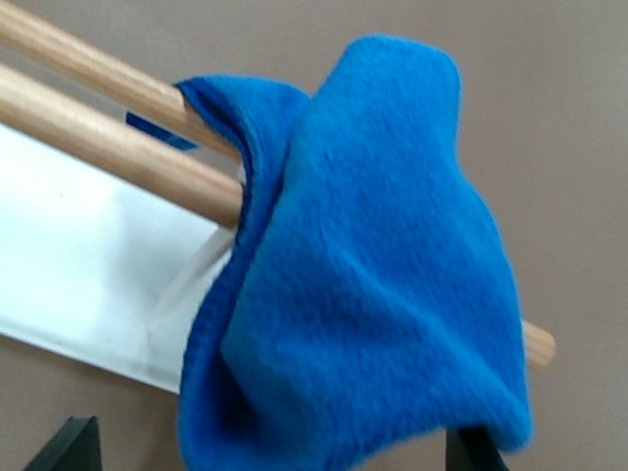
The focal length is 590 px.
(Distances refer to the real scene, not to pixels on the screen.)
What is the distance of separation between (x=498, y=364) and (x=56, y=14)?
301 millimetres

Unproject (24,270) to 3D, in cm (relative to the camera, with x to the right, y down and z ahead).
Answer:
(-13.2, 1.6, 26.6)

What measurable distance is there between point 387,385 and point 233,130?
0.340ft

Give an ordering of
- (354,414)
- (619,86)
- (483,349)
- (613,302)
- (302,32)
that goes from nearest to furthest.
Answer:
(354,414)
(483,349)
(302,32)
(613,302)
(619,86)

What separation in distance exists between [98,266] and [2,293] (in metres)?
0.043

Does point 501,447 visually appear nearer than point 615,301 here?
Yes

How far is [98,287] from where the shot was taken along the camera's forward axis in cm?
27.7

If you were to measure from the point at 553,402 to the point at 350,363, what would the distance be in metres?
0.288

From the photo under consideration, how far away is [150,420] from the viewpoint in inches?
10.48

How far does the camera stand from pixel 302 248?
135 mm

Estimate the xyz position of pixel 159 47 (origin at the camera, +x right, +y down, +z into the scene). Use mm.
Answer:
(-92, -111, 339)

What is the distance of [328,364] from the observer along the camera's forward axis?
127 mm

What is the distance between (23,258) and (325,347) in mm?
194

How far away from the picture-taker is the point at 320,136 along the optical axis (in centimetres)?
15.6

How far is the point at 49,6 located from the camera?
12.56 inches

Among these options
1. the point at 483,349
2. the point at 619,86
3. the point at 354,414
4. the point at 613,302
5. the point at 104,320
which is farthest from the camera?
the point at 619,86

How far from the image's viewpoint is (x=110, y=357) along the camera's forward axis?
0.268 m

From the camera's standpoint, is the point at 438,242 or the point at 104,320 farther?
the point at 104,320

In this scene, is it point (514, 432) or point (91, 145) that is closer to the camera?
point (514, 432)

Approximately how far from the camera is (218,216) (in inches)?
6.81

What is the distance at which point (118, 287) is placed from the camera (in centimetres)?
28.1

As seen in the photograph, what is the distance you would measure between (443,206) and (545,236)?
296 mm

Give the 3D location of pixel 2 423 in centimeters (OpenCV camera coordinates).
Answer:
(-12.8, 7.7, 24.2)
